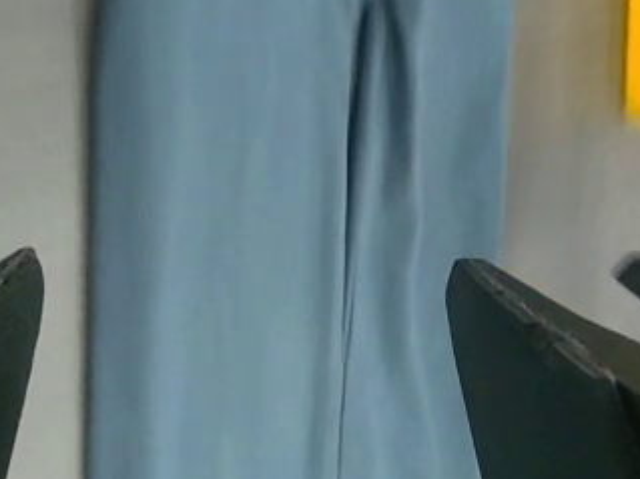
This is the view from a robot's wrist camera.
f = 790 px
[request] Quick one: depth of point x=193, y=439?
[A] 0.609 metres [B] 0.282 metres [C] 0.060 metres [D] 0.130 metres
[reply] [B]
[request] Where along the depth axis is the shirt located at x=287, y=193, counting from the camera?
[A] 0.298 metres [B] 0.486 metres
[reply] [A]
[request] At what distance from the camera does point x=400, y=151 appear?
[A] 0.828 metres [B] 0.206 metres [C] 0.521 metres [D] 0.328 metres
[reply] [D]
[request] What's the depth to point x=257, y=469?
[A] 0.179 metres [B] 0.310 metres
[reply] [B]
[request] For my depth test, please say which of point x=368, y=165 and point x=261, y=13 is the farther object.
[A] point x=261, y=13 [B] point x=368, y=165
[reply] [B]
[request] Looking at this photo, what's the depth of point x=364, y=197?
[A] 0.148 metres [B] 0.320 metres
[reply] [B]
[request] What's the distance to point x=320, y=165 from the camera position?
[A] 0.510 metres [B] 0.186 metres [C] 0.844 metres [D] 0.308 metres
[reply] [D]
